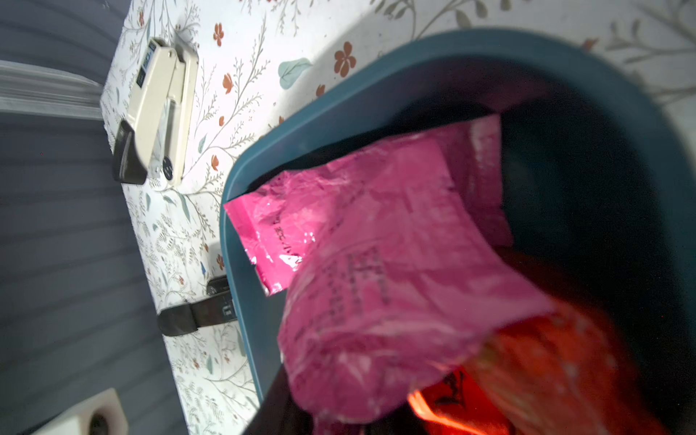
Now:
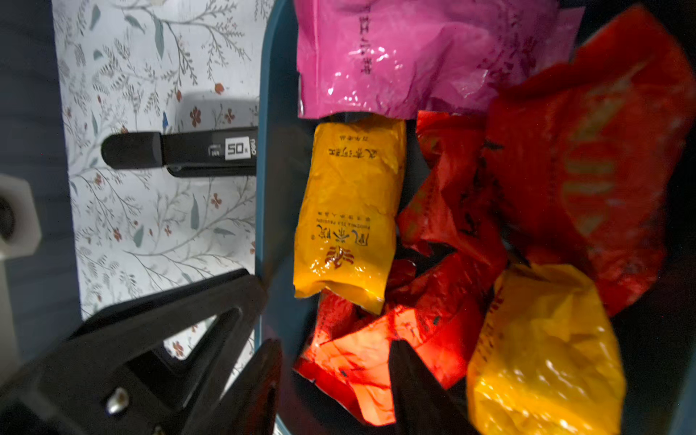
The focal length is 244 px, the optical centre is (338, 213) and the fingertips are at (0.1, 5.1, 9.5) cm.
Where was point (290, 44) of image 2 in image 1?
[238, 243]
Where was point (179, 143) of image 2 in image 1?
[203, 308]
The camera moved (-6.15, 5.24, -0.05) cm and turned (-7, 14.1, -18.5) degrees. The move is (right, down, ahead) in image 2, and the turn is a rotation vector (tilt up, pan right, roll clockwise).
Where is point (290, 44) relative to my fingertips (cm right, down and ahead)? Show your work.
Match in image 1: (238, 243)
Lens distortion: small
With the camera's turn undone = (238, 243) rotated by (7, -14.1, 18.5) degrees = (159, 167)
Shift in x = 159 - 290 = -131 px
Pixels from centre = 159 - 338 = -179 px
Depth = (focal length * move right - pixels from centre * move ahead) / shift = (244 * (-6.15) - (-179) * (-0.05)) / (-131) = (-1500.6 - 8.95) / (-131) = -1509.55 / (-131) = 11.5 cm
Right of the camera: about -2.2 cm
Down from the camera: about -7.4 cm
Offset = (right, down, depth) - fingertips = (-2.2, -7.4, 11.5) - (0.1, 5.1, 9.5) = (-2.3, -12.5, 2.0) cm
Would closing now pinch that exact spot? no
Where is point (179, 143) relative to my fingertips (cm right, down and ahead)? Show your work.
Match in image 1: (203, 308)
Lens distortion: small
With the camera's turn undone = (203, 308) rotated by (7, -14.1, 18.5) degrees = (93, 226)
Shift in x = 93 - 179 = -86 px
Pixels from centre = 93 - 338 = -245 px
Depth = (focal length * move right - pixels from centre * move ahead) / shift = (244 * (-6.15) - (-245) * (-0.05)) / (-86) = (-1500.6 - 12.25) / (-86) = -1512.85 / (-86) = 17.6 cm
Right of the camera: about -11.4 cm
Down from the camera: about -4.7 cm
Offset = (right, down, depth) - fingertips = (-11.4, -4.7, 17.6) - (0.1, 5.1, 9.5) = (-11.5, -9.8, 8.1) cm
Would closing now pinch that exact spot? no
